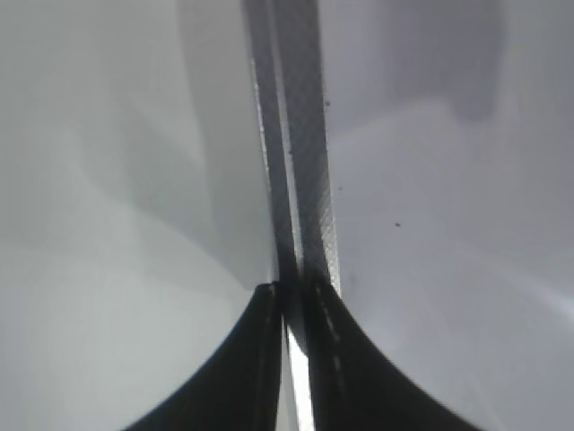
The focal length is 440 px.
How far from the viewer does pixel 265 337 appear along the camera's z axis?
0.09 m

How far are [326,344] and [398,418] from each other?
2.5cm

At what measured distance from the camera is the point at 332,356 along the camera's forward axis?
82 millimetres

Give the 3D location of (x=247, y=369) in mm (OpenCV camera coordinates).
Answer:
(-7, 29, 77)

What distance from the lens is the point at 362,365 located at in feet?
0.26

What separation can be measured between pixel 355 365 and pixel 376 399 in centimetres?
1.0

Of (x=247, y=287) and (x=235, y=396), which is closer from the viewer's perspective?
(x=235, y=396)

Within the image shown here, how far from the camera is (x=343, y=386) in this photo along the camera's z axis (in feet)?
0.24

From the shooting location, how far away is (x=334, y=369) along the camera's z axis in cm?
7.8

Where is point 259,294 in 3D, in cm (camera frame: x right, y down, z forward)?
(-0.7, 2.2, 10.8)

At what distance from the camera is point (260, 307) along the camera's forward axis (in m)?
0.10

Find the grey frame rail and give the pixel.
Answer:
(301, 161)

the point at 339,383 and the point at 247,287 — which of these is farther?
the point at 247,287

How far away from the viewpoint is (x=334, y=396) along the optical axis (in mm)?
71

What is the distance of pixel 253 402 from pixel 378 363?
2.5cm

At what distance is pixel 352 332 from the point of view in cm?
9.1
